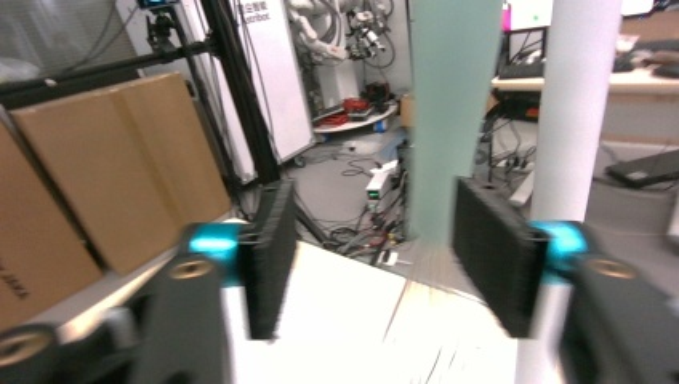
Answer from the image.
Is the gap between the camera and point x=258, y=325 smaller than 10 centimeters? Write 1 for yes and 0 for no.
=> 1
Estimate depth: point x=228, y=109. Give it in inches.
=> 78.9 inches
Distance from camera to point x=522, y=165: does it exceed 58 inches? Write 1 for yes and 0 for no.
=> 1
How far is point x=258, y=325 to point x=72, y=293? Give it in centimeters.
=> 226.0 centimeters
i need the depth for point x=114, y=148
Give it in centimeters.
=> 172.1 centimeters
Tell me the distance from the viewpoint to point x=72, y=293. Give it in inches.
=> 71.0 inches
